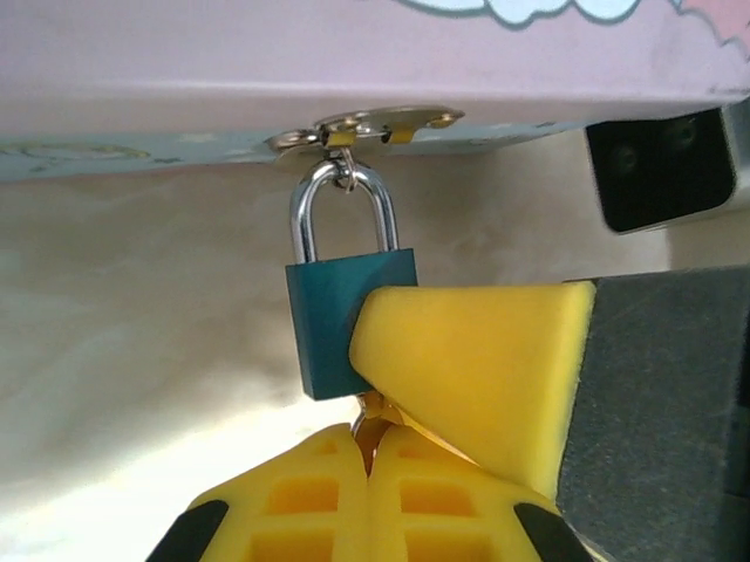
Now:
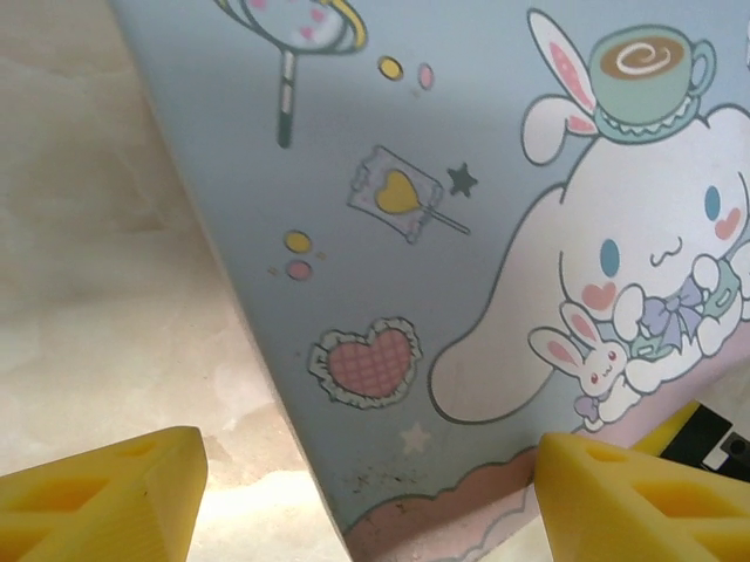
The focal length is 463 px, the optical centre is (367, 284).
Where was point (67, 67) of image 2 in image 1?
out of view
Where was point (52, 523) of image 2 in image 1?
on the gripper
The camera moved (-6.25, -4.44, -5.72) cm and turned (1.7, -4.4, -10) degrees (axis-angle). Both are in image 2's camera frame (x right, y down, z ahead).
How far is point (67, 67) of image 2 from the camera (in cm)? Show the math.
In image 1: out of view, so can't triangulate
Estimated depth ≈ 11.7 cm
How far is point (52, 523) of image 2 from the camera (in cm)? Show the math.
In image 1: it moves with the camera, so can't triangulate
Estimated depth ≈ 5.8 cm
